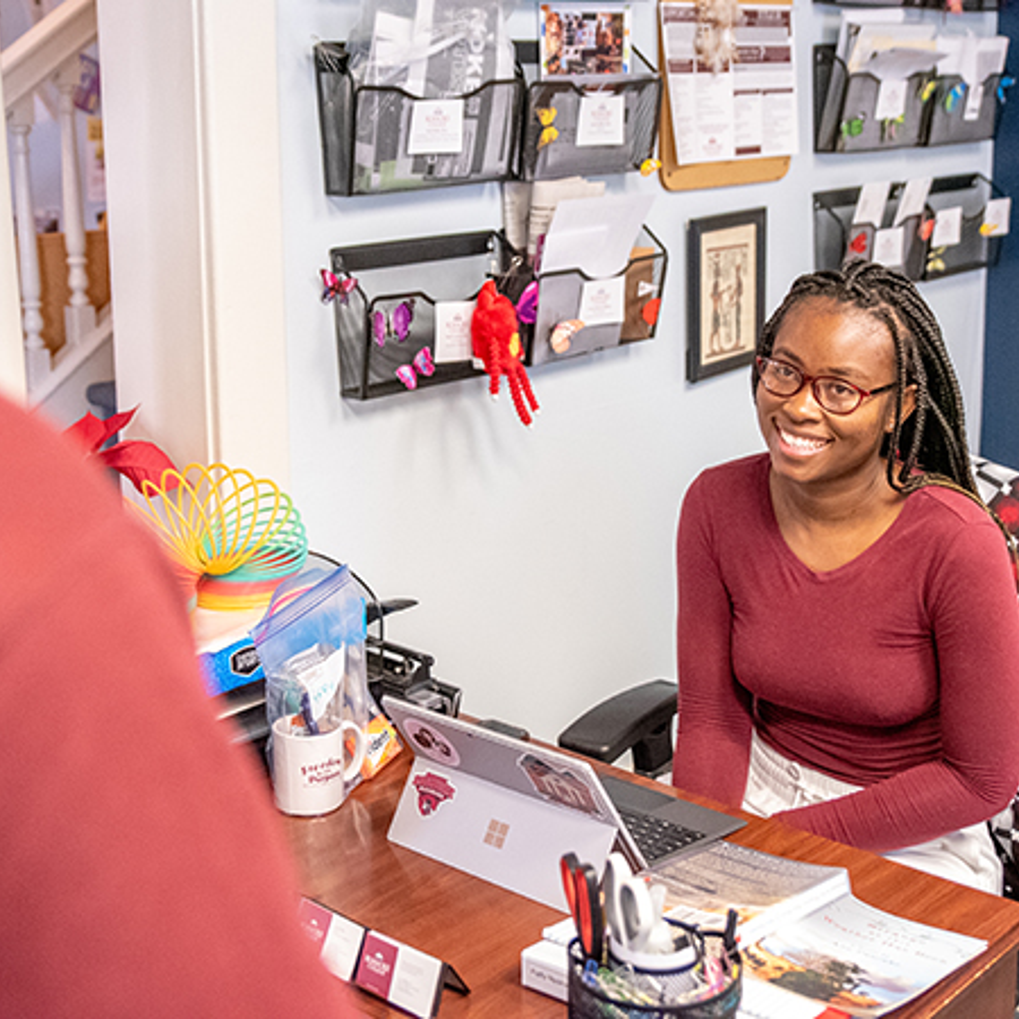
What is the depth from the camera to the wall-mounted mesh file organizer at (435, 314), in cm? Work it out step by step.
Edge pixels: (322, 282), (525, 282)
Actual size parallel to the image plane ~ 29.0 cm
Apparent size = 525 - 322 = 203 px
Focal length ~ 1560 px
Depth = focal length * actual size / apparent size = 1560 * 29.0 / 203 = 222.9 cm
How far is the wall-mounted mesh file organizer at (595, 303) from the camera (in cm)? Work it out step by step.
Edge pixels: (533, 281), (664, 281)
Actual size parallel to the image plane ~ 21.2 cm
Apparent size = 664 - 533 = 131 px
Depth = focal length * actual size / apparent size = 1560 * 21.2 / 131 = 252.5 cm
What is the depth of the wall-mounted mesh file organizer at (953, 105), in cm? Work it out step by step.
Edge pixels: (926, 112), (1002, 112)
Actual size parallel to the image plane ~ 16.4 cm
Apparent size = 1002 - 926 = 76 px
Depth = focal length * actual size / apparent size = 1560 * 16.4 / 76 = 336.6 cm
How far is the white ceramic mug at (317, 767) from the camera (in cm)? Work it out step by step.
Edge pixels: (297, 716), (297, 816)
Actual size parallel to the image plane ~ 10.7 cm
Apparent size = 816 - 716 = 100 px
Depth = focal length * actual size / apparent size = 1560 * 10.7 / 100 = 166.9 cm
